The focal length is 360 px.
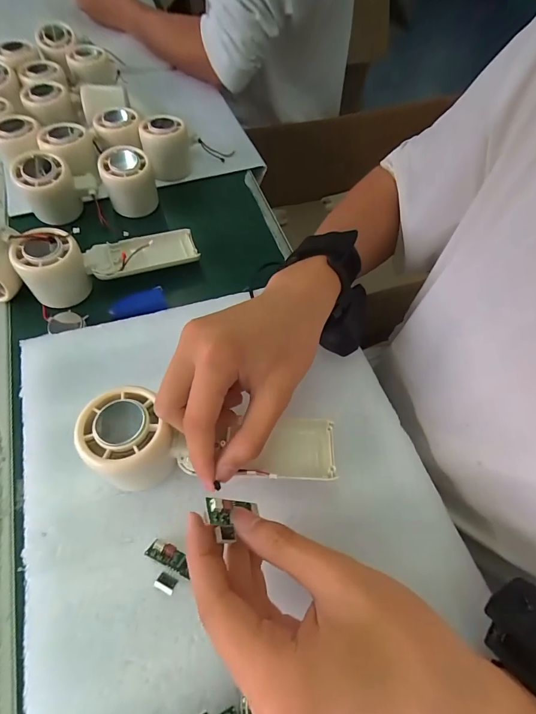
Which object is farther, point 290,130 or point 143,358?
point 290,130

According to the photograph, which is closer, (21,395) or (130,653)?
(130,653)

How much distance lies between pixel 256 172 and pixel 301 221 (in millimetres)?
361

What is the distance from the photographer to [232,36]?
1.731ft

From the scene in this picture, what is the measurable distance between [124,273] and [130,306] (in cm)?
3.6

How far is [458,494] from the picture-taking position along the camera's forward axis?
0.27 m

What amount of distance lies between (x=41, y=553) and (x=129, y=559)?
0.184 ft

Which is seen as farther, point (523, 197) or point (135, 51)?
point (135, 51)

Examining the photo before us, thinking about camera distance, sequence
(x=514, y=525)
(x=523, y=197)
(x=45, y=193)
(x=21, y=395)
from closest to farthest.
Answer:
1. (x=523, y=197)
2. (x=514, y=525)
3. (x=21, y=395)
4. (x=45, y=193)

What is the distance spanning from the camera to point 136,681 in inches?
7.77

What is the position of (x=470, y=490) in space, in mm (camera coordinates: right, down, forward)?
(146, 96, 257)

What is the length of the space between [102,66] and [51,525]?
0.63 metres

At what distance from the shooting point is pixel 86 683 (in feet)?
0.65

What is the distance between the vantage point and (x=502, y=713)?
0.476 feet

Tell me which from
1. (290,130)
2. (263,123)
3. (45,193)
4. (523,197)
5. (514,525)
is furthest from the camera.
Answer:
(263,123)

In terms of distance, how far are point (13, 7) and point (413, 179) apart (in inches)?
40.83

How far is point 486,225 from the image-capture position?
0.703 ft

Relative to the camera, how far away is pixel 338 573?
0.17 m

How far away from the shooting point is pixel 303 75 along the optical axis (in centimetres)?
71.4

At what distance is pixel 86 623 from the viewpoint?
21.0 cm

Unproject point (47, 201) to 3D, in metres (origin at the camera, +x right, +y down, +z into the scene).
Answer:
(-0.232, -0.164, 0.378)

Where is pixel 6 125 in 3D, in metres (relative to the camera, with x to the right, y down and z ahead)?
(-0.303, -0.269, 0.416)

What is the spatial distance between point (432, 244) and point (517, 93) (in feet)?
0.38
